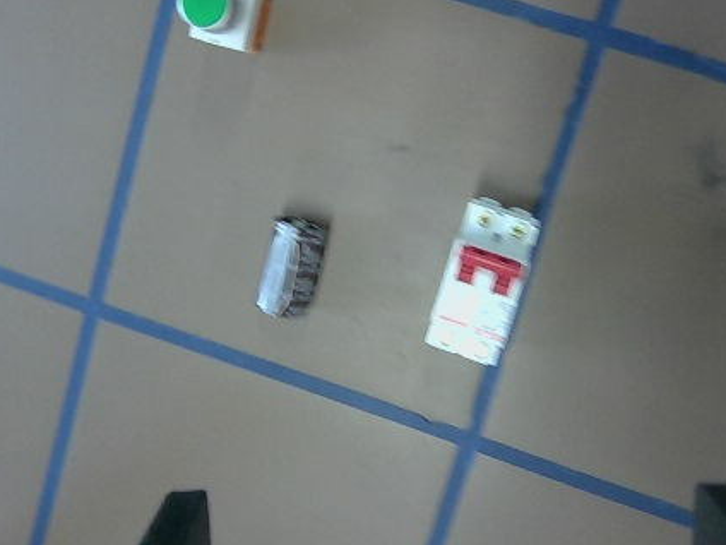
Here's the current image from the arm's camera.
Looking at this photo, what's the depth of the spot at (444, 108)? Answer in centimetres.

Roughly 44.4cm.

Depth of the spot at (50, 211) from the viewer? Answer in centimetres.

I'd estimate 49.5cm.

the depth at the spot at (245, 124)? Answer in centimetres.

Around 46.5cm.

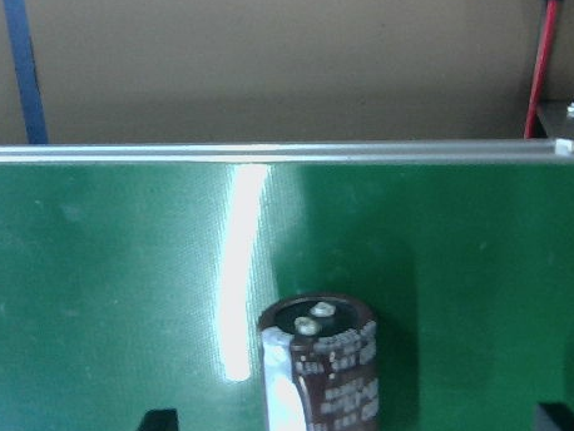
Looking at this photo, what's the depth of the spot at (341, 122)? Answer in centimetres.

Roughly 21.6cm.

Depth of the spot at (438, 281) from the viewer? Answer in centimetres.

I'd estimate 15.2cm.

the depth at the spot at (69, 69)? Answer in centimetres.

Around 24.5cm.

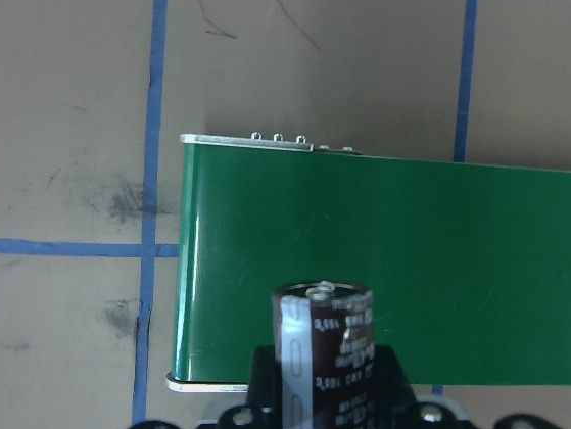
Looking at this photo, what's the depth of the spot at (522, 281)? Answer in centimetres.

Roughly 32.4cm.

Depth of the spot at (140, 69) from the viewer? Answer in centimetres.

I'd estimate 34.8cm.

the depth at the spot at (458, 47)? Answer in centimetres.

Around 37.6cm.

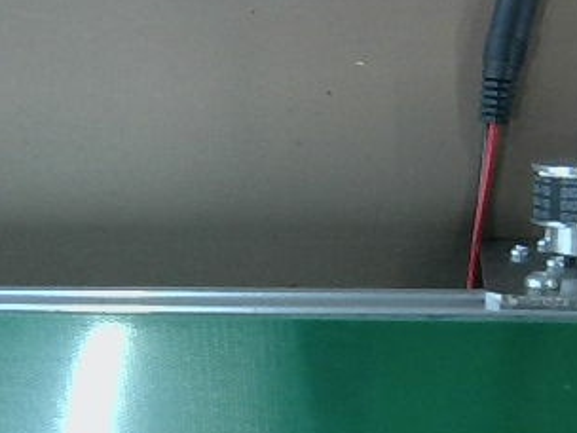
Looking at this photo, what's the depth of the spot at (295, 306)? Answer in centimetres.

Roughly 19.3cm.

Depth of the spot at (376, 105) from the viewer? Answer in centimetres.

I'd estimate 25.0cm.

the depth at the spot at (300, 61)? Answer in centimetres.

Around 25.3cm.

